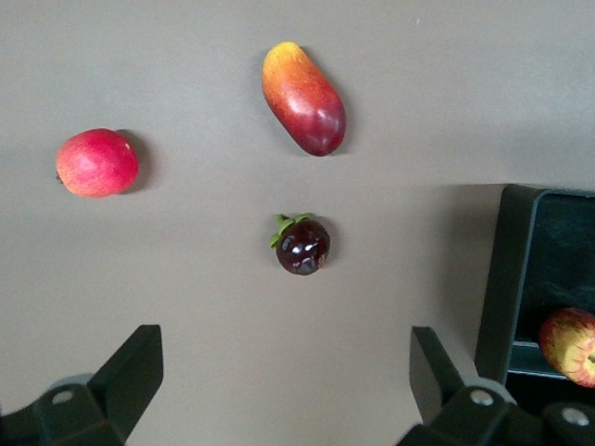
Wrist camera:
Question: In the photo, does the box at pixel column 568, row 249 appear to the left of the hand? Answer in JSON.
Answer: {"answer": false}

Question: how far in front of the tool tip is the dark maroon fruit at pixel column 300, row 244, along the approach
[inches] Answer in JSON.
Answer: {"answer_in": 10.7}

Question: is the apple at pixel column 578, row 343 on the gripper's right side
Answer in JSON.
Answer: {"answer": true}

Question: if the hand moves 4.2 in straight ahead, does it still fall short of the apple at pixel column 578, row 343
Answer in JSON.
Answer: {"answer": true}

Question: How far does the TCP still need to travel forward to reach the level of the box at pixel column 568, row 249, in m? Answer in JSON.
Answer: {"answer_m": 0.296}

